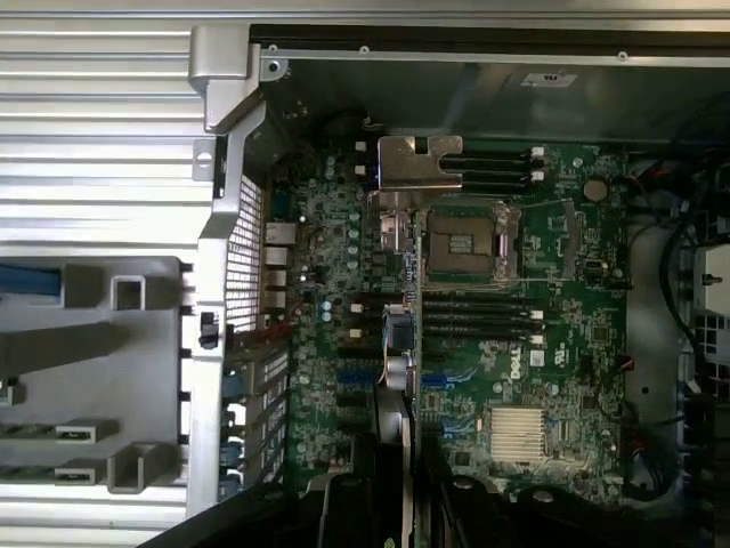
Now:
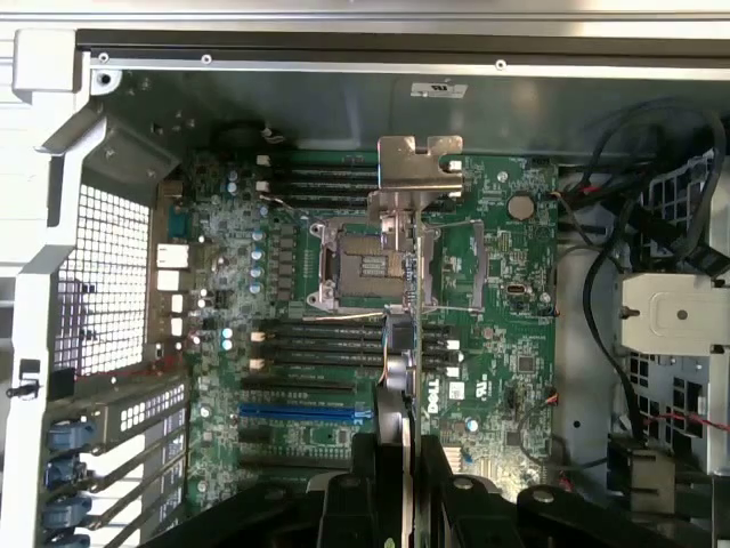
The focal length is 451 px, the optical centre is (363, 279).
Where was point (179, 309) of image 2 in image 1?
[283, 284]
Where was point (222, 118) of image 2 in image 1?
[336, 106]
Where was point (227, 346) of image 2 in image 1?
[326, 318]
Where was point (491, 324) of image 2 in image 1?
[568, 297]
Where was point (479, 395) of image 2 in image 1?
[558, 362]
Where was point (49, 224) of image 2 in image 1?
[215, 196]
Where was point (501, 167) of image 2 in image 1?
[576, 153]
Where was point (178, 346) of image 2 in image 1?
[281, 318]
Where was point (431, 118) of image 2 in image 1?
[528, 106]
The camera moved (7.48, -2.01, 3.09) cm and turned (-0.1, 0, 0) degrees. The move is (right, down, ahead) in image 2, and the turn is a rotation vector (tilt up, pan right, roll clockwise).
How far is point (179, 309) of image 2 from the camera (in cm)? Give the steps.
Same point in image 1: (283, 284)
Lens distortion: small
Without the rotation = (283, 284) rotated by (0.1, 0, 0) degrees = (283, 283)
Disparity in x = 283 - 179 = 104 px
Pixels from centre = 283 - 363 = -80 px
Depth = (focal length * move right - pixels from centre * move ahead) / disparity = (451 * 7.48 - (-80) * 3.09) / 104 = (3373.48 - (-247.2)) / 104 = 3620.68 / 104 = 34.8 cm
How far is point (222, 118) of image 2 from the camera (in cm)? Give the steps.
Same point in image 1: (336, 106)
Lens distortion: small
Without the rotation = (336, 106) rotated by (0.1, 0, 0) degrees = (336, 105)
Disparity in x = 336 - 222 = 114 px
Pixels from centre = 336 - 363 = -27 px
Depth = (focal length * move right - pixels from centre * move ahead) / disparity = (451 * 7.48 - (-27) * 3.09) / 114 = (3373.48 - (-83.43)) / 114 = 3456.91 / 114 = 30.3 cm
